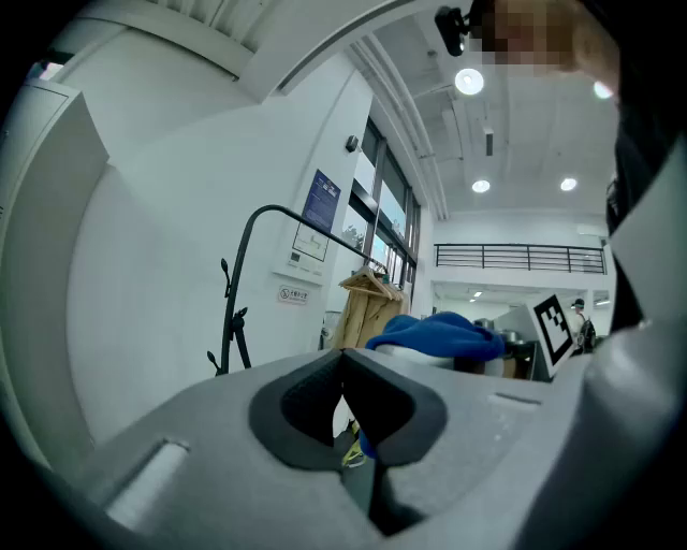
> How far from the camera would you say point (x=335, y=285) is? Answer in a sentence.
The distance from the camera to point (x=335, y=285) is 1.90 m.
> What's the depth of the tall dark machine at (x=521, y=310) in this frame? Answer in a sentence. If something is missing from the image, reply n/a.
n/a
